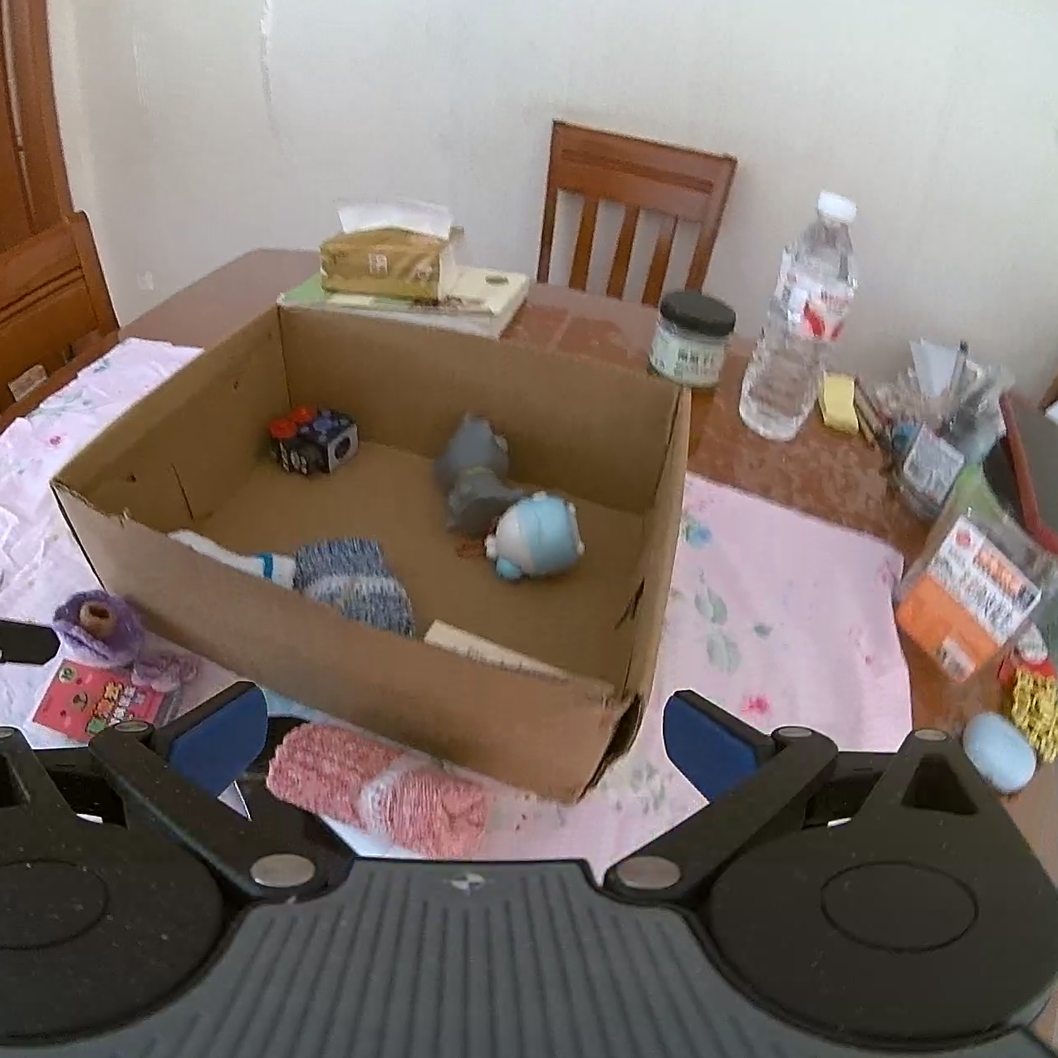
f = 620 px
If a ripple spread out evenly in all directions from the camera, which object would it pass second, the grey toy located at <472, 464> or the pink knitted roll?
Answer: the grey toy
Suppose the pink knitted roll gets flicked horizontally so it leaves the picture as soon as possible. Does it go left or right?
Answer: left
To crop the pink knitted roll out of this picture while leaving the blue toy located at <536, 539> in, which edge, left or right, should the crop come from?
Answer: left
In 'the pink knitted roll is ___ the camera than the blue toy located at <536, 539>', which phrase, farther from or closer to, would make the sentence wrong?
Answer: farther from
